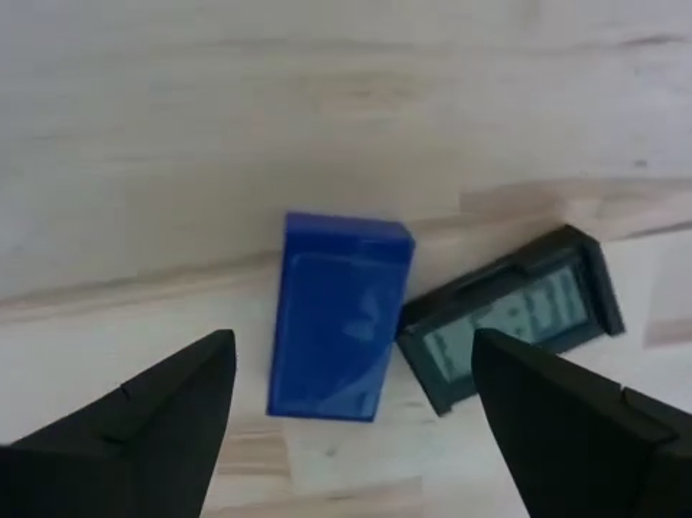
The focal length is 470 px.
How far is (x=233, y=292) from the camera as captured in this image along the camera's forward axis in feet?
0.45

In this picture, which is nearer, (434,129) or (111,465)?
(111,465)

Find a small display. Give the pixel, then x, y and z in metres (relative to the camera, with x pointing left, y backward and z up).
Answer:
(548, 303), at (-0.056, -0.135, -0.013)

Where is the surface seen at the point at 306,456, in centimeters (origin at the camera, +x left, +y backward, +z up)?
(1.4, -16.7, -7.1)

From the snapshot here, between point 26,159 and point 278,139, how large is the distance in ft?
0.21

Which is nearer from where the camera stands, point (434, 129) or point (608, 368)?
point (434, 129)

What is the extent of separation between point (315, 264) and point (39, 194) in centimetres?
7.5

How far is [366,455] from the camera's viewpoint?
0.559 feet

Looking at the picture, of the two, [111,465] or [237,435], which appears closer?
[111,465]

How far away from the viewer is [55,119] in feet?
0.36

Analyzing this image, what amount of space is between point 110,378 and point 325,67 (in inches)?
4.46

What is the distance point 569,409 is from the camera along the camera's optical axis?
0.245ft

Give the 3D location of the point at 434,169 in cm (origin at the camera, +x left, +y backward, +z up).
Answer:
(-2.4, -12.9, 2.4)

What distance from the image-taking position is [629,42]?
0.404 feet

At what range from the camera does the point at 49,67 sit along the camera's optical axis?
0.11m

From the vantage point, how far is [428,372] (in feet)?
0.45

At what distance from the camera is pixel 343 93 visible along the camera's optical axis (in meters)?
0.12

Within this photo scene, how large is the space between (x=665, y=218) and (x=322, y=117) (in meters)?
0.11
